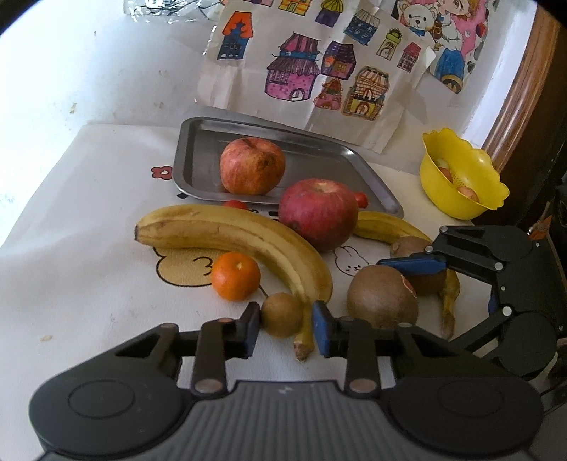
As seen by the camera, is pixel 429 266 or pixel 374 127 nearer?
pixel 429 266

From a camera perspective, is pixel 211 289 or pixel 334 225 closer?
pixel 211 289

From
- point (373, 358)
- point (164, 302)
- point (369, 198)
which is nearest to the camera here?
point (373, 358)

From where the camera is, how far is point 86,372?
52 mm

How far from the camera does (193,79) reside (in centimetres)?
31.0

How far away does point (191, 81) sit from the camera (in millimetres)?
311

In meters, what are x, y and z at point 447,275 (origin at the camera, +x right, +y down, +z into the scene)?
(0.174, 0.032, 0.245)

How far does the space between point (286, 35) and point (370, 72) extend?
160 mm

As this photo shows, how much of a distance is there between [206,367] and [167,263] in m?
0.13

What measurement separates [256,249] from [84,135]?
31.5 cm

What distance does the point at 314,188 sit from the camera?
21.4 centimetres

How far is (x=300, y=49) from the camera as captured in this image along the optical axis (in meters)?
0.31

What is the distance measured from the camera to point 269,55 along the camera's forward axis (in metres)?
0.31

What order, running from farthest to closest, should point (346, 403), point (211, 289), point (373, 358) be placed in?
point (211, 289), point (373, 358), point (346, 403)

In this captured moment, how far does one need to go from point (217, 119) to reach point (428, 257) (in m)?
0.35

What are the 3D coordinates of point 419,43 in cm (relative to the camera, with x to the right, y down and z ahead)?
(24.4, -37.2, 32.5)

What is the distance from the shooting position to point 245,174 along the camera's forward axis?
23.6cm

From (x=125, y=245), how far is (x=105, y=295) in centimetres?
4.8

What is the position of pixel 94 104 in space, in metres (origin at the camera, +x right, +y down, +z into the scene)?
(-0.293, -0.215, 0.274)

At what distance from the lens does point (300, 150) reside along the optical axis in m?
0.41

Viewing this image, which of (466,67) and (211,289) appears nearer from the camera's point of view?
(211,289)

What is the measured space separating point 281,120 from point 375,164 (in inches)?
8.73

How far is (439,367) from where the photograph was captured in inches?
2.42
